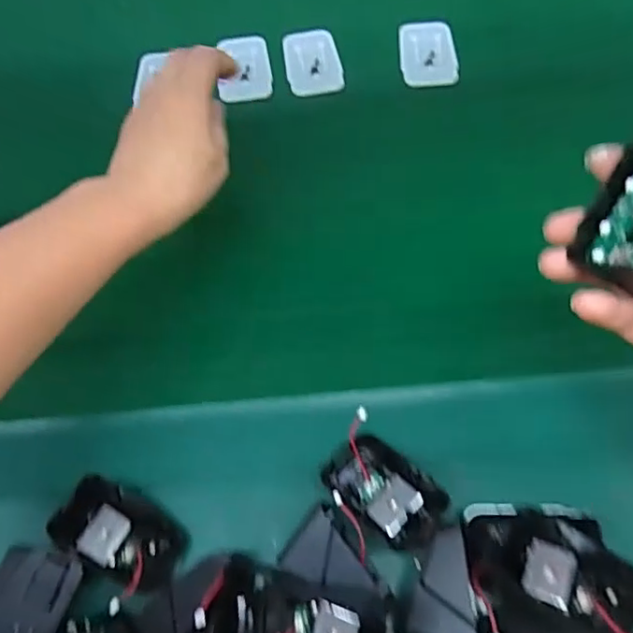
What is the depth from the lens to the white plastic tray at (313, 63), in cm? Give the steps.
Edges: (307, 31), (317, 96)
Real span across the view ~ 5.6 cm
Span in pixels = sqrt((317 - 307)**2 + (96 - 31)**2) = 66 px
Focal length ~ 600 px
Distance from the camera = focal length * real span / span in pixels = 600 * 5.6 / 66 = 50.9 cm
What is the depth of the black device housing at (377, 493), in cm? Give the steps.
Edges: (337, 448), (434, 531)
Real span across the view ~ 7.3 cm
Span in pixels = sqrt((434 - 337)**2 + (531 - 448)**2) = 128 px
Distance from the camera = focal length * real span / span in pixels = 600 * 7.3 / 128 = 34.2 cm
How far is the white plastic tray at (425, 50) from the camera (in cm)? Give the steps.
Edges: (428, 21), (428, 88)
Real span across the view ~ 5.6 cm
Span in pixels = 88 - 21 = 67 px
Distance from the camera = focal length * real span / span in pixels = 600 * 5.6 / 67 = 50.1 cm
